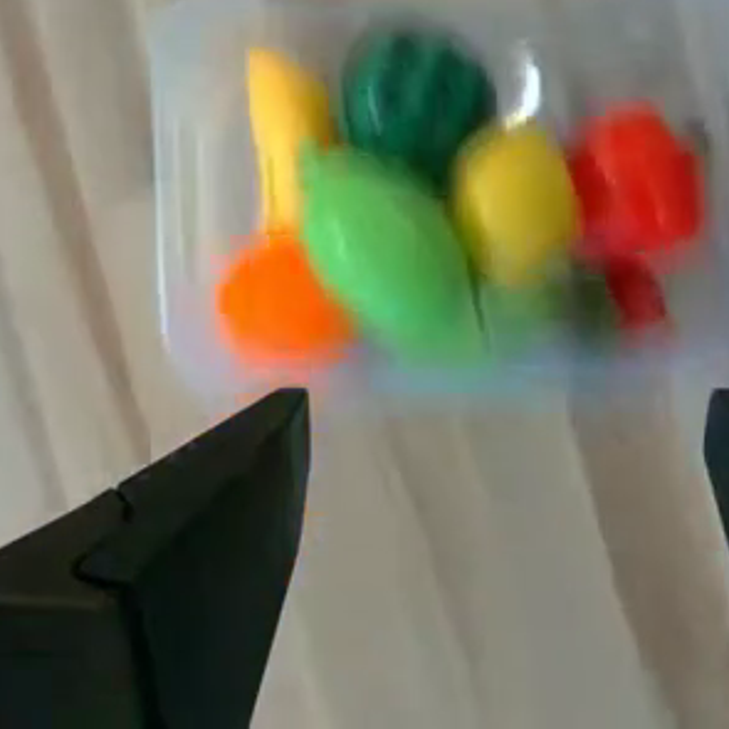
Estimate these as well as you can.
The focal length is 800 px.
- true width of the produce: 4 cm.
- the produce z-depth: 27 cm.
